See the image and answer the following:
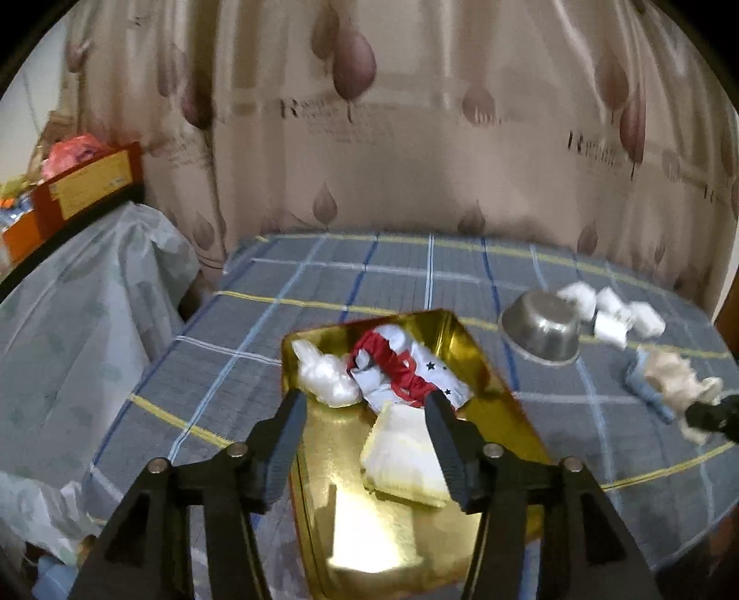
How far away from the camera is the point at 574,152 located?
35.4 centimetres

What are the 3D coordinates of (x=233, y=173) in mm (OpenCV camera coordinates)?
(-252, -278, 450)

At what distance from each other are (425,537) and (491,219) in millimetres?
508

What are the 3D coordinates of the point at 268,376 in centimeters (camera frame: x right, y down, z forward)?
(-10.2, 6.1, 28.3)

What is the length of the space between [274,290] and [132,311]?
1.544 ft

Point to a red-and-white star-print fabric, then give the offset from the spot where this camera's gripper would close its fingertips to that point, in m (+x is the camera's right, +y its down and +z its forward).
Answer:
(402,369), offset (0.034, 0.010, 0.115)

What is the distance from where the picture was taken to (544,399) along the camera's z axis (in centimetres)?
24.5

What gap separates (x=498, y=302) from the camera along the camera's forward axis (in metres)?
0.38

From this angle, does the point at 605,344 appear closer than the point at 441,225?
Yes

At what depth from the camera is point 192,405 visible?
24.7cm

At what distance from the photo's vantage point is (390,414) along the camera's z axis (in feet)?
0.68

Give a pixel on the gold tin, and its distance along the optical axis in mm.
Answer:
[504,393], 206 mm

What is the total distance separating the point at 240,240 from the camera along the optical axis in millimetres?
551

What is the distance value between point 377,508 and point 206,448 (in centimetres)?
15.9

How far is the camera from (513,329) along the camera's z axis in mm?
318

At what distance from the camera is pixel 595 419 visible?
0.697 feet

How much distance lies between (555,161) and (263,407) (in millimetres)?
605

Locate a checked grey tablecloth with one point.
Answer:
[240, 369]

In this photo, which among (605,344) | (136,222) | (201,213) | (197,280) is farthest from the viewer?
(197,280)

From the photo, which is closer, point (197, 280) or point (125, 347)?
point (125, 347)

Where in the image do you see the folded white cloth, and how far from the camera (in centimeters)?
(402, 457), 17.9 centimeters
